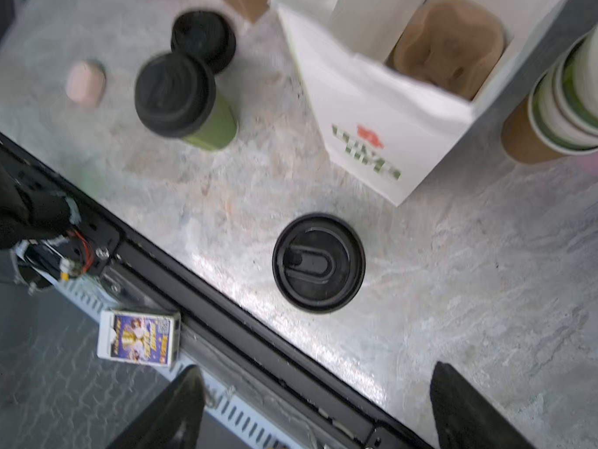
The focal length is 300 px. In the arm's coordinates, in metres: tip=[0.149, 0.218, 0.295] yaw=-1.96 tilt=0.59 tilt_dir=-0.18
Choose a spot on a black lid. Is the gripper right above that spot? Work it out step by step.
Black lid: at (317, 255)
Spot straight below the gripper: (339, 294)
Offset right in the picture ≈ -0.020 m
Offset up in the picture ≈ 0.032 m
Picture right, in the arm's axes = (cos(yaw), sin(yaw)) = (cos(-1.96), sin(-1.96)) = (-0.379, -0.925)
Picture up, in the arm's axes = (-sin(yaw), cos(yaw)) = (0.925, -0.379)
Move = offset right * picture right + offset up * picture up = -0.020 * (-0.379, -0.925) + 0.032 * (0.925, -0.379) = (0.037, 0.006) m
Goal = tip + move = (0.149, 0.218) + (0.037, 0.006) = (0.186, 0.224) m
Length of the move = sqrt(0.037^2 + 0.006^2) = 0.037 m
Lined up (within 0.02 m)? 0.037 >= 0.02, so no
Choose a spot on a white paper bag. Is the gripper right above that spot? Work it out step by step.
White paper bag: at (346, 0)
Spot straight below the gripper: (339, 294)
Offset right in the picture ≈ 0.011 m
Offset up in the picture ≈ 0.203 m
Picture right, in the arm's axes = (cos(yaw), sin(yaw)) = (cos(-1.96), sin(-1.96)) = (-0.379, -0.925)
Picture up, in the arm's axes = (-sin(yaw), cos(yaw)) = (0.925, -0.379)
Move = offset right * picture right + offset up * picture up = 0.011 * (-0.379, -0.925) + 0.203 * (0.925, -0.379) = (0.184, -0.087) m
Goal = tip + move = (0.149, 0.218) + (0.184, -0.087) = (0.333, 0.131) m
Length of the move = sqrt(0.184^2 + (-0.087)^2) = 0.204 m
Lined up (within 0.02 m)? 0.204 >= 0.02, so no
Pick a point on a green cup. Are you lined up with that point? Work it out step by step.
Green cup: at (183, 110)
Spot straight below the gripper: (339, 294)
Offset right in the picture ≈ -0.156 m
Offset up in the picture ≈ 0.169 m
Picture right, in the arm's axes = (cos(yaw), sin(yaw)) = (cos(-1.96), sin(-1.96)) = (-0.379, -0.925)
Picture up, in the arm's axes = (-sin(yaw), cos(yaw)) = (0.925, -0.379)
Move = offset right * picture right + offset up * picture up = -0.156 * (-0.379, -0.925) + 0.169 * (0.925, -0.379) = (0.215, 0.080) m
Goal = tip + move = (0.149, 0.218) + (0.215, 0.080) = (0.364, 0.298) m
Length of the move = sqrt(0.215^2 + 0.080^2) = 0.229 m
Lined up (within 0.02 m)? 0.229 >= 0.02, so no
